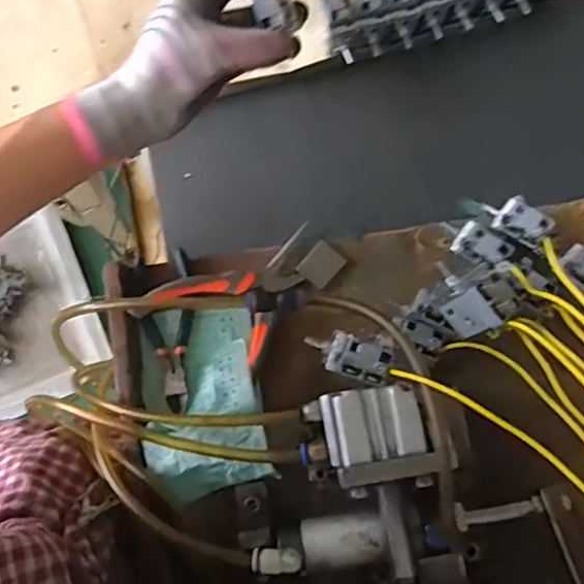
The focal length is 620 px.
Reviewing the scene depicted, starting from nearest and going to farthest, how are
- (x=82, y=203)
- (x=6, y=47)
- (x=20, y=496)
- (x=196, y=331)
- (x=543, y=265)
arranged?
1. (x=20, y=496)
2. (x=543, y=265)
3. (x=196, y=331)
4. (x=6, y=47)
5. (x=82, y=203)

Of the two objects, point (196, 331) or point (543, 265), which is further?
point (196, 331)

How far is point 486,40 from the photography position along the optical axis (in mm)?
530

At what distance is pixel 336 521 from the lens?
0.407 m

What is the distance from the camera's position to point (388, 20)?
49.7 centimetres

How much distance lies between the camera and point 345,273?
1.599 feet

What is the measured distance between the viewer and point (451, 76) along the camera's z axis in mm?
532

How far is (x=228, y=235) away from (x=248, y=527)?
23.8 centimetres

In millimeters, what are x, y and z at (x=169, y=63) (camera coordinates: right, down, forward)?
(-75, -139, 380)

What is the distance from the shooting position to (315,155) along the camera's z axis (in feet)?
1.736

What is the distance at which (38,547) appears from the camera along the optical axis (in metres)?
0.314

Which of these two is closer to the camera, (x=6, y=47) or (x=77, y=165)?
(x=77, y=165)

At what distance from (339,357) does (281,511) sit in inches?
4.83

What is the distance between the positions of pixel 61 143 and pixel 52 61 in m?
0.195

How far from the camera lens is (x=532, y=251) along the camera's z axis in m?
0.431

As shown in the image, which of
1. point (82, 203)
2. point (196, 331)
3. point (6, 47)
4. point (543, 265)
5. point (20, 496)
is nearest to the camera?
point (20, 496)

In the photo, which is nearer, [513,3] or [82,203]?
[513,3]

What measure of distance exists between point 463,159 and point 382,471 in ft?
1.009

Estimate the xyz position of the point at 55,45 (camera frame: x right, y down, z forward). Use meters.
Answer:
(-0.201, -0.209, 0.528)

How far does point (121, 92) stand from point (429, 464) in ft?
0.966

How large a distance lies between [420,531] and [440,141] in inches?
12.88

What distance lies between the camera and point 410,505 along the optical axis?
1.305 feet

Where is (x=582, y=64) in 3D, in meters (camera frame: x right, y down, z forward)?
(0.246, -0.193, 0.529)
